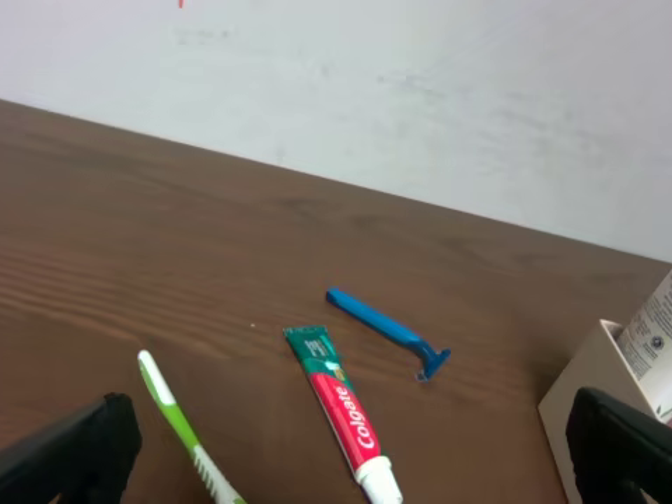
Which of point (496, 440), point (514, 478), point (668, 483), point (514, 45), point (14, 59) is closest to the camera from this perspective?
point (668, 483)

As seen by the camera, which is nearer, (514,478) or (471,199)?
(514,478)

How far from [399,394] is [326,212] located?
10.36 inches

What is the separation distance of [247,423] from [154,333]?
3.81 inches

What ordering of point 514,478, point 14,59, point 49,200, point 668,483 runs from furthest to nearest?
point 14,59, point 49,200, point 514,478, point 668,483

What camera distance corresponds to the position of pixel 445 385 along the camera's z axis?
34.5 cm

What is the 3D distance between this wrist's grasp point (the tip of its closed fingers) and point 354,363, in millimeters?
252

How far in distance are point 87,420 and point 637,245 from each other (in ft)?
2.433

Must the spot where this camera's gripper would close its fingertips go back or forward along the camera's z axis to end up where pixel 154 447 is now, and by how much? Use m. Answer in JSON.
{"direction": "forward", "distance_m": 0.156}

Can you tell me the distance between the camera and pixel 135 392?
0.277 m

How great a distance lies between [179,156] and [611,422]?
1.857ft

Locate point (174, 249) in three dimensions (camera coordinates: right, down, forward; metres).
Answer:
(-0.144, -0.002, 0.407)

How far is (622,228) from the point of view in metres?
0.631

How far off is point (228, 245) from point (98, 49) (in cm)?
32.0

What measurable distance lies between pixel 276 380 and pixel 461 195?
0.408 metres

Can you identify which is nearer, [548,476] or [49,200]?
[548,476]

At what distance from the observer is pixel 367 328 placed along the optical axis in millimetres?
378

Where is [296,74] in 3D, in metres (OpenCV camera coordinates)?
(-0.048, -0.213, 0.546)

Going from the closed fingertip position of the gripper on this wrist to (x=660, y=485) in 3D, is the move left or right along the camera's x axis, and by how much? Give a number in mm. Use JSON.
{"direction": "right", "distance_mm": 49}

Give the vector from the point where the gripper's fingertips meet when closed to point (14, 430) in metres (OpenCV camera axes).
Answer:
(-0.171, 0.061, 0.145)

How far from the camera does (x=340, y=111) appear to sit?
1.859 feet

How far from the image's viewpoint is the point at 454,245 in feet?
1.776

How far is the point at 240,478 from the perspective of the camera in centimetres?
24.7

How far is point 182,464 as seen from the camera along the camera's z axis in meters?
0.247

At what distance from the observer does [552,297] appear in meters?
0.495

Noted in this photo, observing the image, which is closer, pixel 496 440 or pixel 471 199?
pixel 496 440

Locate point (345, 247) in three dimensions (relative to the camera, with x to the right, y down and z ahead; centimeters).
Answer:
(0.9, -0.5, 47.9)
